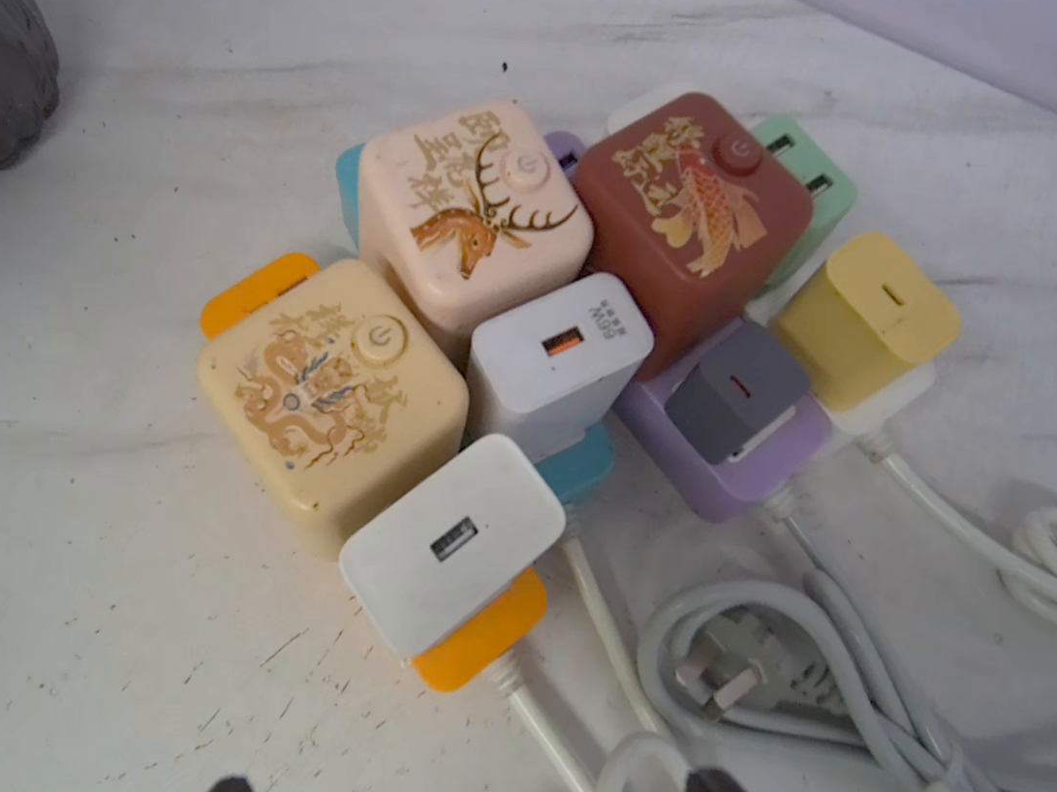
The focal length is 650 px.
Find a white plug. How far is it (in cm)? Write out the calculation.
Pixel: (440, 554)
Opposite edges: (366, 612), (541, 479)
Span in pixels = sqrt((541 - 366)^2 + (612 - 479)^2) = 220 px
Real span ≈ 5.4 cm
Distance = focal length * real span / span in pixels = 650 * 5.4 / 220 = 16.0 cm
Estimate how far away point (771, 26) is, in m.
0.339
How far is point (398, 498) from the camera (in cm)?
17.6
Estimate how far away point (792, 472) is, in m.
0.234
